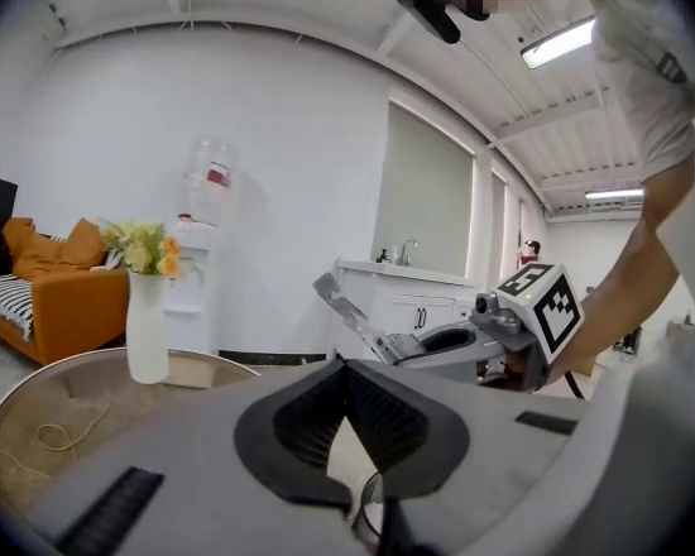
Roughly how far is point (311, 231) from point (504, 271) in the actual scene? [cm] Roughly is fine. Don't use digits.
Three hundred seven centimetres.
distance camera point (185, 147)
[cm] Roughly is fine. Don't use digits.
Eighty-seven centimetres.
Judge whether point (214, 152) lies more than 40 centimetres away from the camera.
Yes.
